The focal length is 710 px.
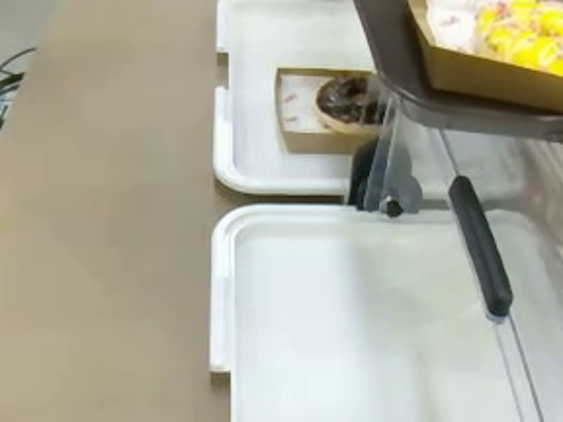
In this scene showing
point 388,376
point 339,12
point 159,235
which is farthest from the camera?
point 339,12

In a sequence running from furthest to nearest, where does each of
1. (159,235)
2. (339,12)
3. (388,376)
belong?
(339,12), (159,235), (388,376)

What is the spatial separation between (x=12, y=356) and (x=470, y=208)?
1.197ft

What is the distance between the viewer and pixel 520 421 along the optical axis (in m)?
0.493

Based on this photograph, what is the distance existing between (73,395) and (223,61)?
50.2 centimetres

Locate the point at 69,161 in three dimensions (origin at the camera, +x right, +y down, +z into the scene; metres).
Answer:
(-0.220, -0.056, 0.720)

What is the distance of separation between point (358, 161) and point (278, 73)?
0.762ft

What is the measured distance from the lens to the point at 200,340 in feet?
1.781

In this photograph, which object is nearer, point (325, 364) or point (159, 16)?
point (325, 364)

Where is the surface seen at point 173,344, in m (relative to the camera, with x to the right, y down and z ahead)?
(-0.084, 0.103, 0.539)

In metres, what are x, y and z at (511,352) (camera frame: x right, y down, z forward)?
(0.186, 0.108, 0.543)

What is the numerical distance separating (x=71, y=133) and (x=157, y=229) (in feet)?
0.637

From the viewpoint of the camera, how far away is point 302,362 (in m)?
0.526

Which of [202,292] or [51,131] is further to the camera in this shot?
[51,131]

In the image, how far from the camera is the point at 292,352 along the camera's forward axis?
0.534 m

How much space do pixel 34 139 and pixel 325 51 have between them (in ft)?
1.246

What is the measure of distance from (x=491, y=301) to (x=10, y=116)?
0.639m

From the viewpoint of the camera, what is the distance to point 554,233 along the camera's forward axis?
2.147 ft

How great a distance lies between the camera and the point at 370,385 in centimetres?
51.2

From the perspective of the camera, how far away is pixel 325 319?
56.1cm

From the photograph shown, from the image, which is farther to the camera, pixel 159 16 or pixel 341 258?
pixel 159 16

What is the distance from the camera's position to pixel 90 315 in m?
0.558

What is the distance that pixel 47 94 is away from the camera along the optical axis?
0.824 metres
